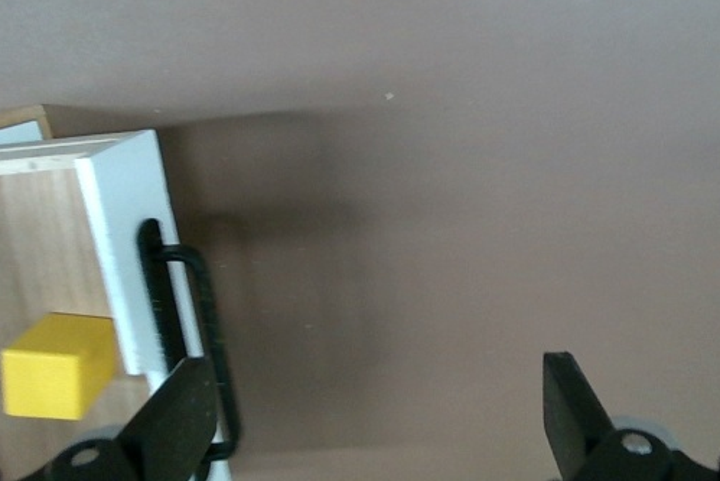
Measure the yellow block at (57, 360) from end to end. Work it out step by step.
Actual size: about 7.0 cm
Edges: (54, 418), (60, 314)
Apparent size = sqrt((60 - 54)^2 + (418 - 314)^2) = 104 px
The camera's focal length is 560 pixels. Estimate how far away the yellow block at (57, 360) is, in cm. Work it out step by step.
Distance from the camera = focal length * actual size / apparent size = 560 * 7.0 / 104 = 37.7 cm
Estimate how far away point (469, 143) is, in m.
0.49
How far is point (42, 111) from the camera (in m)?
0.50
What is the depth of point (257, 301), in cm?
54.0
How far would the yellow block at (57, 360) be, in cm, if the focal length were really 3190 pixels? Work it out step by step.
Distance from the camera = focal length * actual size / apparent size = 3190 * 7.0 / 104 = 214.7 cm
